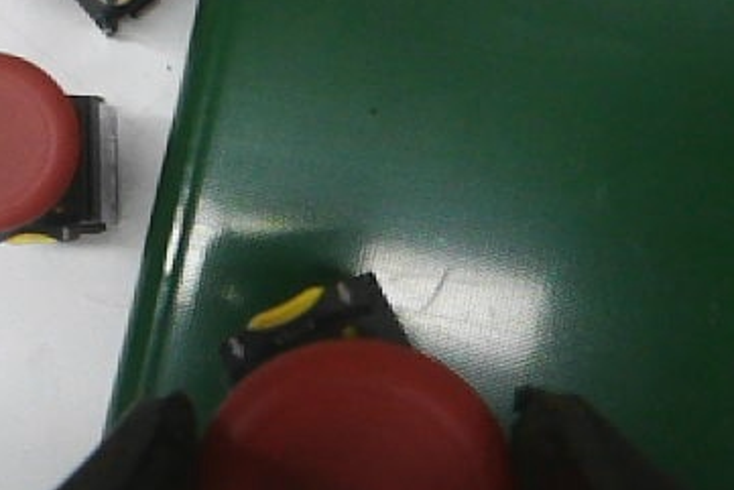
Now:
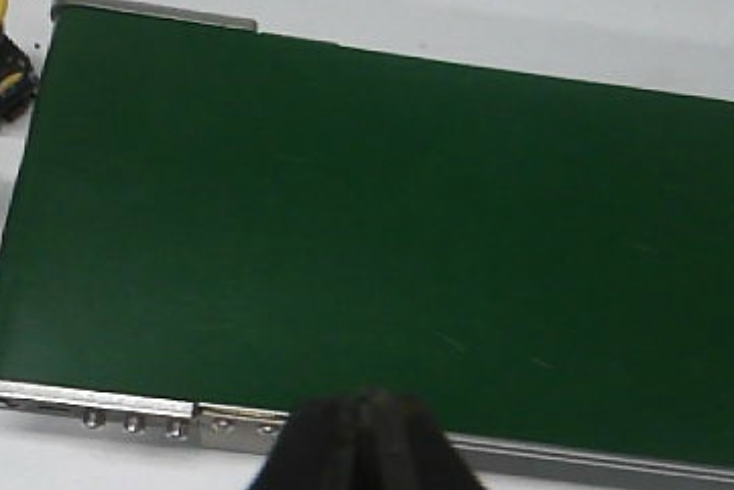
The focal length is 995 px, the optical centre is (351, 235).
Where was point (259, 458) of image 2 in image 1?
out of view
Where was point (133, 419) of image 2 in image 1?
out of view
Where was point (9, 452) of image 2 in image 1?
out of view
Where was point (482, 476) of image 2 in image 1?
out of view
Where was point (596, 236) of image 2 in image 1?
out of view
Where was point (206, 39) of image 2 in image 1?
out of view
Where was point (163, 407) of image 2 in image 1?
out of view
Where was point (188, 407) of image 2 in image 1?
out of view
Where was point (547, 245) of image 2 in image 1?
out of view
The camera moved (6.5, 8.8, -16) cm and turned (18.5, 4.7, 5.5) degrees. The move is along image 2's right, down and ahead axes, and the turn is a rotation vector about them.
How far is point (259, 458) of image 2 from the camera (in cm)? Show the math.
In image 1: out of view, so can't triangulate
Depth ≈ 40.4 cm
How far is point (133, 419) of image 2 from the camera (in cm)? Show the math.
In image 1: out of view, so can't triangulate
Depth ≈ 34.3 cm
